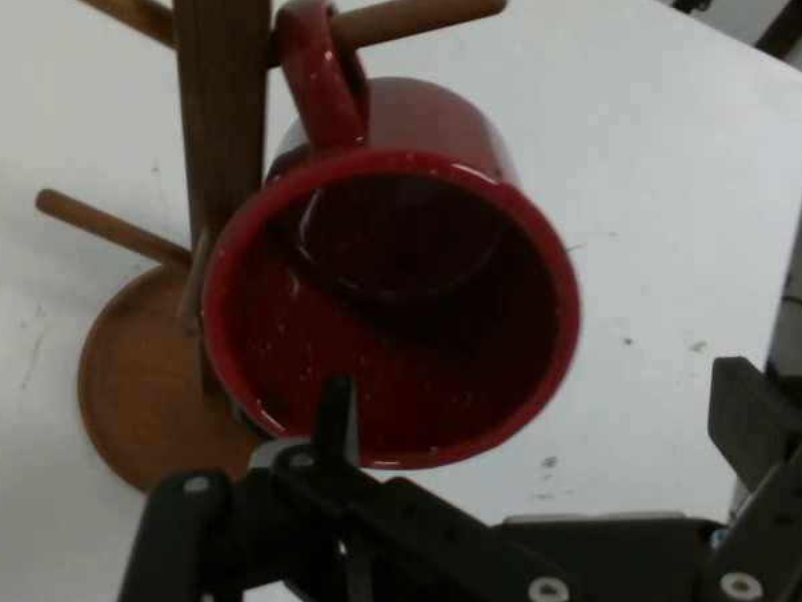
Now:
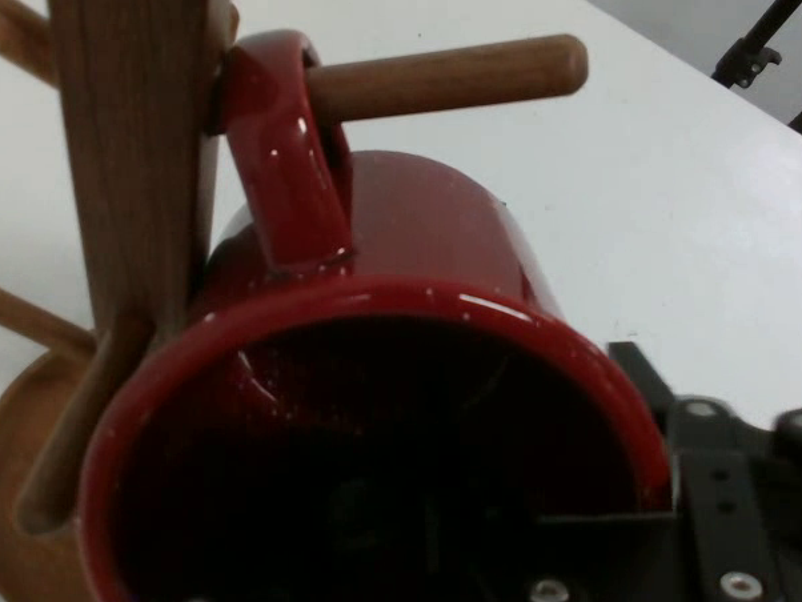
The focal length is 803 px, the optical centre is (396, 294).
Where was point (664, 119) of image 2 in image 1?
[626, 45]
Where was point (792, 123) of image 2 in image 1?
[757, 43]
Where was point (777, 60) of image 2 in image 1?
out of view
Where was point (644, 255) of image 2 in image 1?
[617, 165]
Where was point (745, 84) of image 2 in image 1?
[703, 7]
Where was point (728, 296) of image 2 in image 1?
[693, 194]
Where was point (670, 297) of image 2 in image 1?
[643, 200]
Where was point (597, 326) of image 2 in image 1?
[581, 230]
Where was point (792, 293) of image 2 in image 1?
[750, 186]
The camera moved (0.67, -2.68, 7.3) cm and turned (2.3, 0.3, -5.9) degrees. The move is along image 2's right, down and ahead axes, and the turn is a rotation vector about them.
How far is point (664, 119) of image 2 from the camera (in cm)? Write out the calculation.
Same point in image 1: (626, 45)
Lens distortion: small
Corrected for the turn = (626, 45) rotated by (-2.3, -0.3, 5.9) degrees = (641, 105)
Parallax in x = 641 − 664 = -23 px
Pixels from centre = 641 − 396 = 245 px
Depth = (focal length × move right − pixels from centre × move ahead) / parallax = (803 × 0.67 − 245 × 7.3) / (-23) = (538.01 − 1788.5) / (-23) = -1250.49 / (-23) = 54.4 cm
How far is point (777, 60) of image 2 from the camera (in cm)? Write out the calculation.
Same point in image 1: out of view, so can't triangulate
Depth ≈ 73.2 cm
